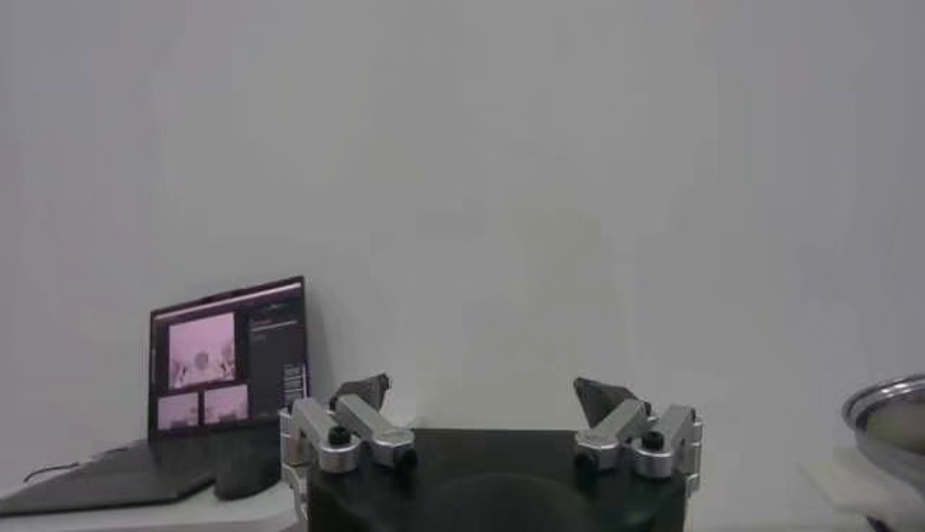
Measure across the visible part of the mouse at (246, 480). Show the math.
Actual size ≈ 4.8 cm
Opposite edges: (245, 452), (248, 496)
Apparent size = √((248 - 245)² + (496 - 452)²) = 44 px
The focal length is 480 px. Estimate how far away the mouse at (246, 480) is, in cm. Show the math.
Depth = focal length · actual size / apparent size = 480 · 4.8 / 44 = 52.4 cm
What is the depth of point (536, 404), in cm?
71.5
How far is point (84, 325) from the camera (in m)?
1.011
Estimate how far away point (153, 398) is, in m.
0.892
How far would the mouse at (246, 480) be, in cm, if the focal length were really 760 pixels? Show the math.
Depth = focal length · actual size / apparent size = 760 · 4.8 / 44 = 82.9 cm
